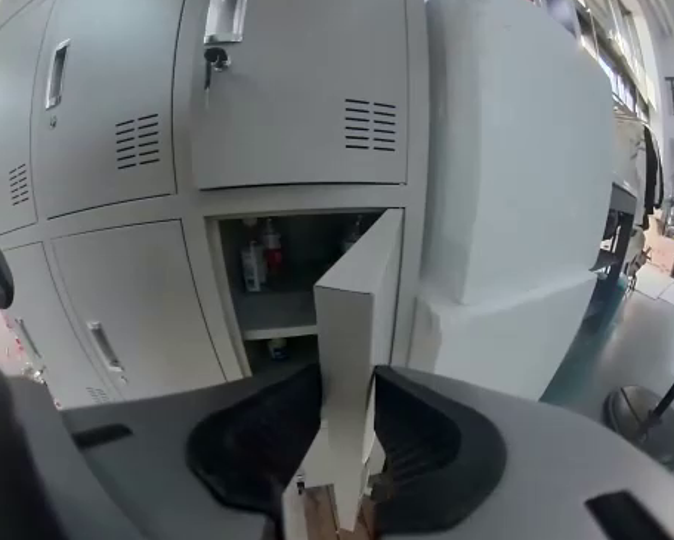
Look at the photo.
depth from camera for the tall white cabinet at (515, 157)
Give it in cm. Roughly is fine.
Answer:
23
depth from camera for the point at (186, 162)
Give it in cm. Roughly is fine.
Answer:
22
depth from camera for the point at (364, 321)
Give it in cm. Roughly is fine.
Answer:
8
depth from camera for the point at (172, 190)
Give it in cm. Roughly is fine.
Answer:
23
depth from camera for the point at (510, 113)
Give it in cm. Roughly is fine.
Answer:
21
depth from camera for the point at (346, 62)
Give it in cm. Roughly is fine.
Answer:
20
